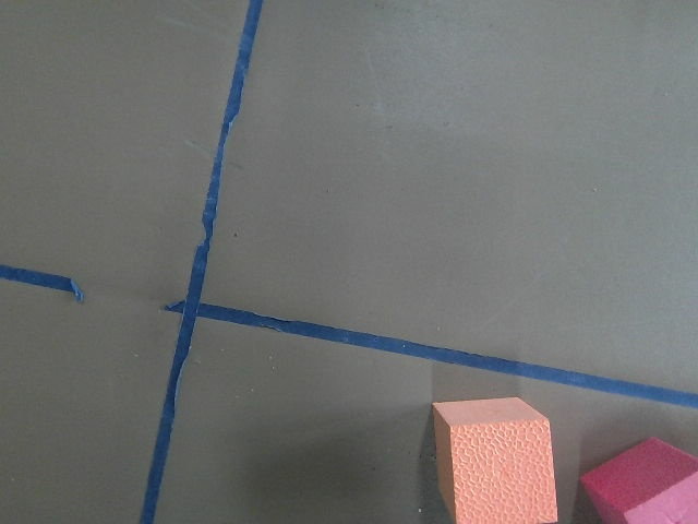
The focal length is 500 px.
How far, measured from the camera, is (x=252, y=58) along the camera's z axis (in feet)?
1.210

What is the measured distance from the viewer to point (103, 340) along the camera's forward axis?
361 millimetres

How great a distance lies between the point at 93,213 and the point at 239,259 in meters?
0.112

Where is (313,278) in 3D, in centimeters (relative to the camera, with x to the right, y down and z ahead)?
(-2.6, 1.3, 36.1)

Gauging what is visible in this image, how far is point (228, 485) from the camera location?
35.4 centimetres

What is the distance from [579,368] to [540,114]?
18.4 centimetres

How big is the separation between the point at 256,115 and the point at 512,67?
0.189 m

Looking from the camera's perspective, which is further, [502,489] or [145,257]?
[145,257]

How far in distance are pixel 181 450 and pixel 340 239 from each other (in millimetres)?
187

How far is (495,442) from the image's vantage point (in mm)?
294

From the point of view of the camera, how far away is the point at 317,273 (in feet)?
1.185

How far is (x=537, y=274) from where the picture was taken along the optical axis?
359 mm

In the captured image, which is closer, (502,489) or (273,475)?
(502,489)

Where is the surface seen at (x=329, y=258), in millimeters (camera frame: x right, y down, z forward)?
(-15, -2, 362)

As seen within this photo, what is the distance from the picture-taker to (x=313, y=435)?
35.5 centimetres

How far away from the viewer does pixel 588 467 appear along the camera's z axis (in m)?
0.351

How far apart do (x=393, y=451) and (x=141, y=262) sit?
0.224 metres

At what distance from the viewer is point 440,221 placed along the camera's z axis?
1.187ft

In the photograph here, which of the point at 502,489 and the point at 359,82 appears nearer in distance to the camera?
the point at 502,489

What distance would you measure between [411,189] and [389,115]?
5.6 centimetres

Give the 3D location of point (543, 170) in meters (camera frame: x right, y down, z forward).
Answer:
(0.139, -0.064, 0.362)
